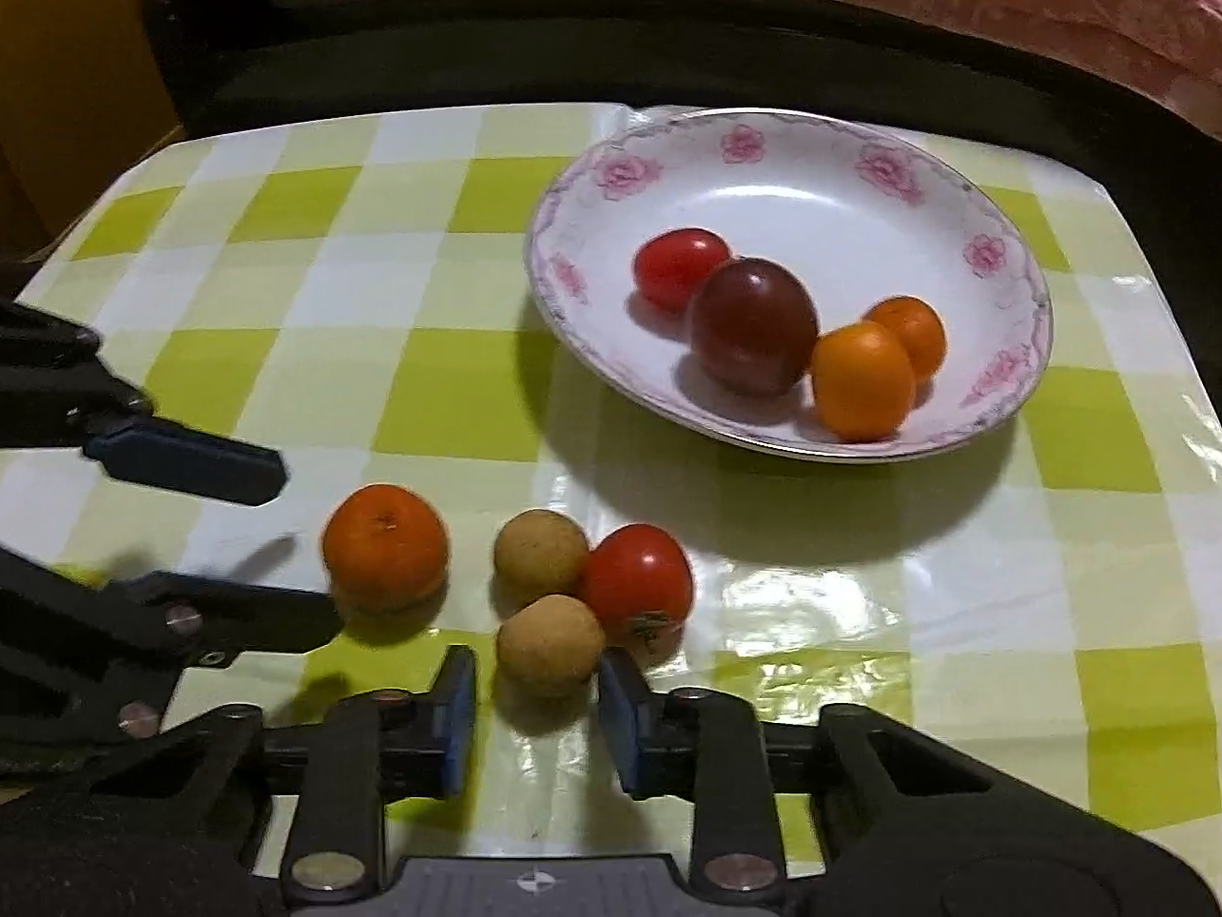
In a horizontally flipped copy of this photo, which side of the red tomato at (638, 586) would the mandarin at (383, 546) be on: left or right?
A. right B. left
A

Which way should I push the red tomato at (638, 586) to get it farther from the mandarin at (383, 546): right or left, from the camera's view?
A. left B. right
B

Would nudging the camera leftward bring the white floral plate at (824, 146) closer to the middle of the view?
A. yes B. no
B

